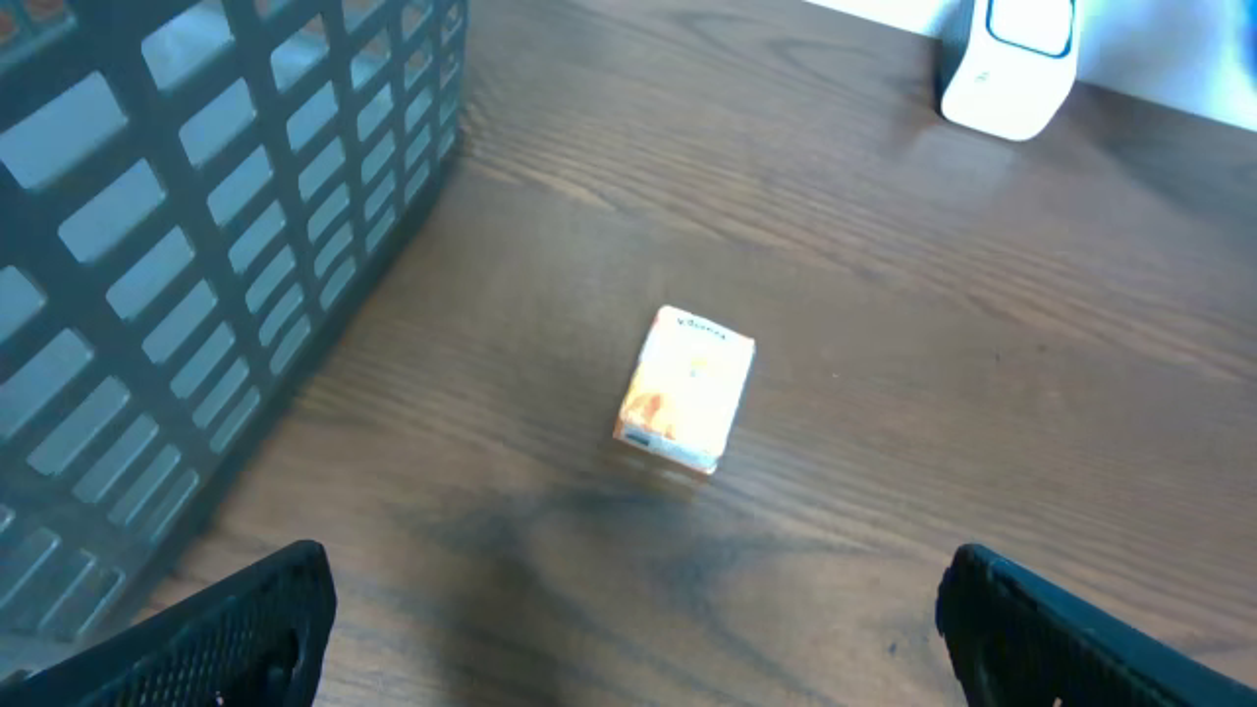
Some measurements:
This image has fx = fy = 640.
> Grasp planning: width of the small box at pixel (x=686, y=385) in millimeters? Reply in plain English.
I'd put it at 53 millimeters.
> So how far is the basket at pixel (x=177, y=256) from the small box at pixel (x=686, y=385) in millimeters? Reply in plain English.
~208 millimeters
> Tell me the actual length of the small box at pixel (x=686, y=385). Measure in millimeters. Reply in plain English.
About 76 millimeters.
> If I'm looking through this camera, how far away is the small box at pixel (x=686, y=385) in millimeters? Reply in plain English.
It's 310 millimeters away.
